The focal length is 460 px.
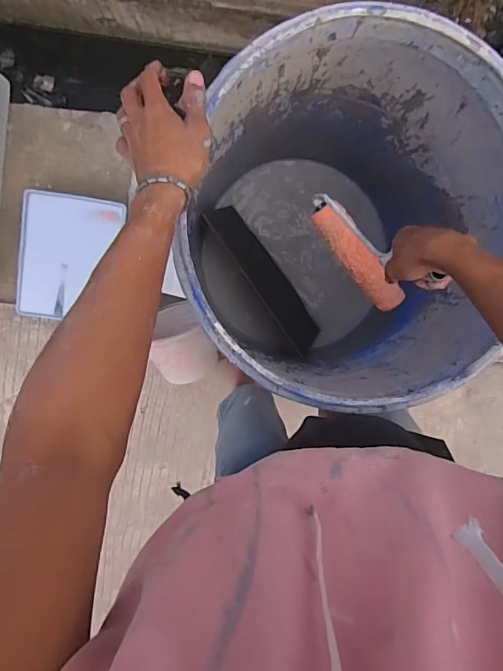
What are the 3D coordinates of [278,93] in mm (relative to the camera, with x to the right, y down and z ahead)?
(45, -400, 749)

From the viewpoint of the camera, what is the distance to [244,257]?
1176 millimetres

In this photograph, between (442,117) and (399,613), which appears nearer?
(399,613)

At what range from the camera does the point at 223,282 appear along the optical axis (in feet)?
3.832

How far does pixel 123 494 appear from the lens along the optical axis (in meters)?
1.410

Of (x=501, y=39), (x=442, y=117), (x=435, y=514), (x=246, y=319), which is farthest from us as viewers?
(x=501, y=39)

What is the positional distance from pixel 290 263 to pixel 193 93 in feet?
2.439

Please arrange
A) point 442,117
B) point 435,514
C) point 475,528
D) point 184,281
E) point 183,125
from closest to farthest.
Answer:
point 475,528 < point 435,514 < point 183,125 < point 184,281 < point 442,117

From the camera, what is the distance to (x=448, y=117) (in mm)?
690

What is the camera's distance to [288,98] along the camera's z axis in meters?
0.769

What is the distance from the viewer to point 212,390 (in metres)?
1.383

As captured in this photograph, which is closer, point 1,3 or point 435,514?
point 435,514

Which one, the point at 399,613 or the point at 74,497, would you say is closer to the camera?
the point at 399,613

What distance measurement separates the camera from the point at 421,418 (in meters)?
1.448

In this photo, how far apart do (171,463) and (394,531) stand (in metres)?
1.201

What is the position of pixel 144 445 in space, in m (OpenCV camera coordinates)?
(-0.321, 0.330, 1.414)

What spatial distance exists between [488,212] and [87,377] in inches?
25.70

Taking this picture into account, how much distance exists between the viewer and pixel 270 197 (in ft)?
3.756

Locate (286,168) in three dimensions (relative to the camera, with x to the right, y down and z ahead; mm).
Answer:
(88, -411, 1121)

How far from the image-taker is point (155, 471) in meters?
1.412

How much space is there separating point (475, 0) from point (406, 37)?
3.480 ft

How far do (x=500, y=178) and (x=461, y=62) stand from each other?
17.5cm

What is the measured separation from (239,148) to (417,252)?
71.4 cm
